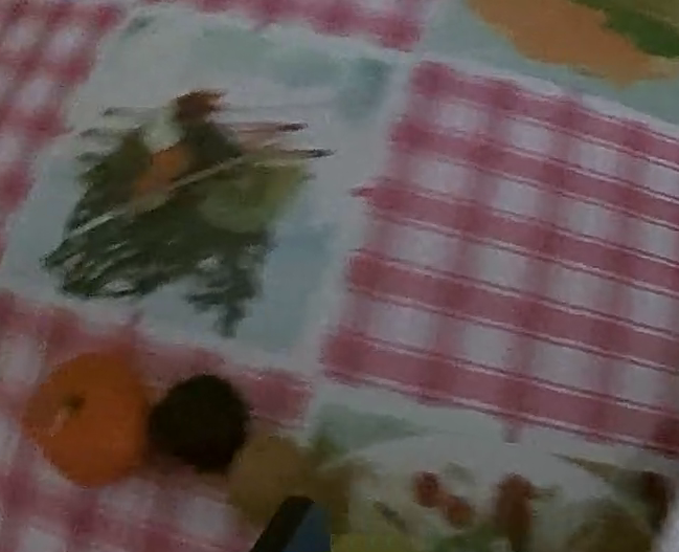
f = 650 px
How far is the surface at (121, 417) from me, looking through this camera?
around 16.5 centimetres
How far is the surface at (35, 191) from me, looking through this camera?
around 21.8 centimetres
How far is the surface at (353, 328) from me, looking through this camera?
around 19.6 centimetres
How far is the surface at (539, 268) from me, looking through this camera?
around 20.1 centimetres
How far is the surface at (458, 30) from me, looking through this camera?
around 23.5 centimetres
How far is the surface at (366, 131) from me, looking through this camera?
around 22.0 centimetres
